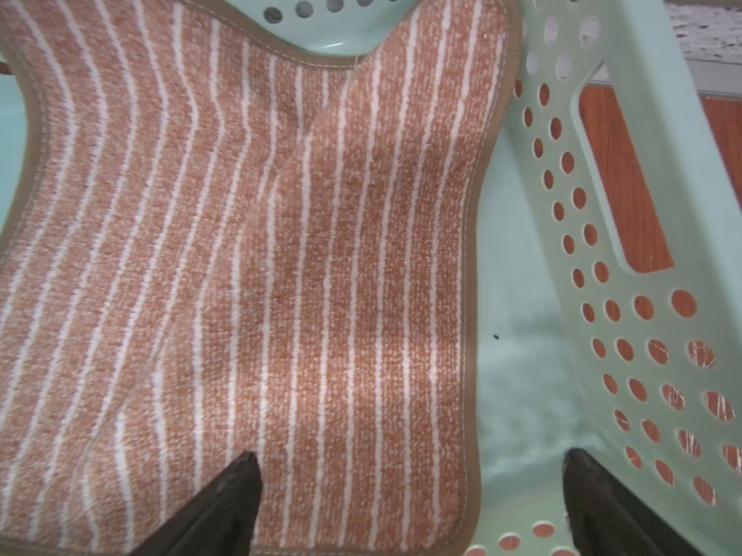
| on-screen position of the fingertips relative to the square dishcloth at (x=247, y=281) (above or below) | below |
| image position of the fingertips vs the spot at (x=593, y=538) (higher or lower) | higher |
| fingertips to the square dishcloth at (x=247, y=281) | left by 6.9cm, up by 3.2cm, forward by 5.4cm |
